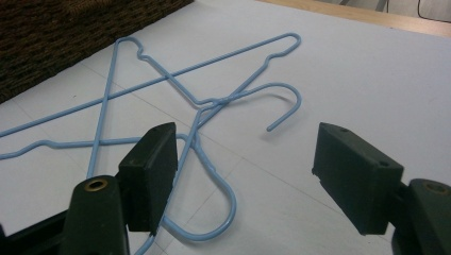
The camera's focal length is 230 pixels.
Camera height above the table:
16.8cm.
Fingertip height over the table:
7.9cm.
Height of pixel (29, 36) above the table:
5.4cm.
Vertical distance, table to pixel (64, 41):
3.4cm.
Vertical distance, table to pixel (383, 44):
0.0cm.
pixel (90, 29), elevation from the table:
3.4cm.
